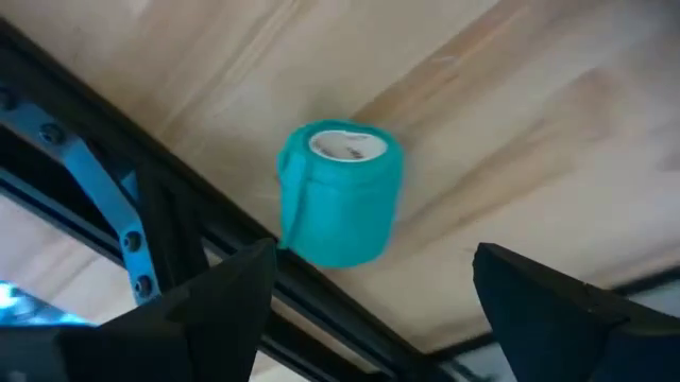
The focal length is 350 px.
(1) The teal roll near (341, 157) on the left side of the tool? Reply YES or NO.
Solution: YES
(2) How far does the hand have to reach forward to get level with the teal roll, in centimeters? Number only.
Solution: 4.6
(3) Report the teal roll's offset above or below the gripper's aim line in the gripper frame. I need it in centimeters. Number only. Positive means down.
Solution: -2.1
